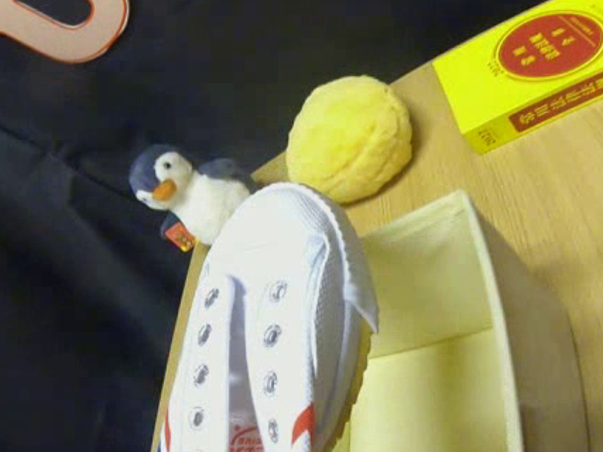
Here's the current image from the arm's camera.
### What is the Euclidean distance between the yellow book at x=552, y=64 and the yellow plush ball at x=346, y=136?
About 24.6 centimeters.

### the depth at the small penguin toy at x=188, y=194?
About 69.3 centimeters.

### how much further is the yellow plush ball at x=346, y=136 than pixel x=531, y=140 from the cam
About 6.7 centimeters.

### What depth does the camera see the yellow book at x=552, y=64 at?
About 40.9 centimeters.

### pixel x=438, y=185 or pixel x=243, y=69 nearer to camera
Pixel x=438, y=185.

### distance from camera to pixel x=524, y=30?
About 47.5 centimeters.

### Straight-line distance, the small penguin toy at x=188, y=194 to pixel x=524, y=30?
About 54.2 centimeters.

